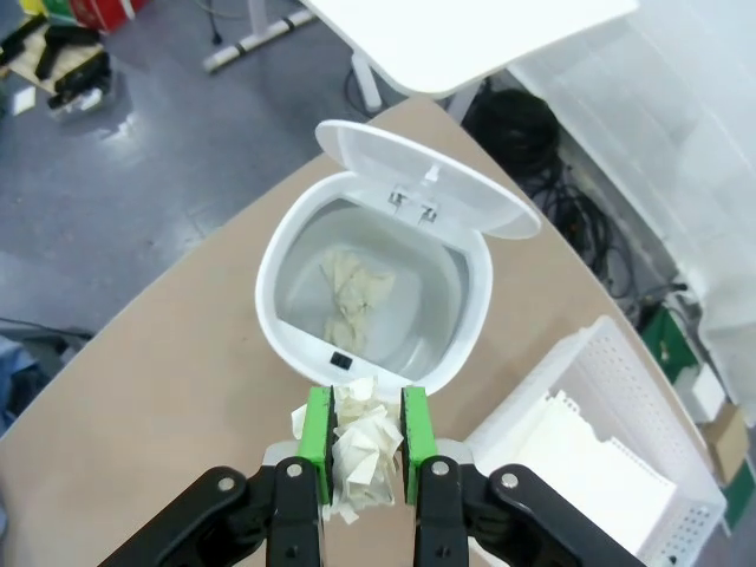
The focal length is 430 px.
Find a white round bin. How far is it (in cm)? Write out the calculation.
Pixel: (403, 219)
Opposite edges: (279, 227), (485, 312)
Apparent size = √((485 − 279)² + (312 − 227)²) = 223 px
True size ≈ 13.2 cm
Depth = focal length × true size / apparent size = 430 × 13.2 / 223 = 25.5 cm
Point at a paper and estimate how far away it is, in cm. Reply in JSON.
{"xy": [369, 431], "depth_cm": 13.4}
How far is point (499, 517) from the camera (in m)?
0.091
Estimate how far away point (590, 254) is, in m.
1.438
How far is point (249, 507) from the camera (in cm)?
9.0
